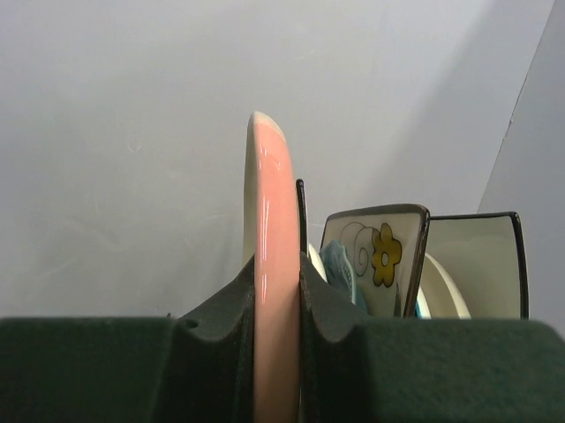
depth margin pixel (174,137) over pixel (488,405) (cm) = 35.7
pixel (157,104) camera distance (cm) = 36.9
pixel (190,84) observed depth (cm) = 37.3
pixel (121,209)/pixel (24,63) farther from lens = pixel (121,209)
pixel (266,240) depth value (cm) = 10.9
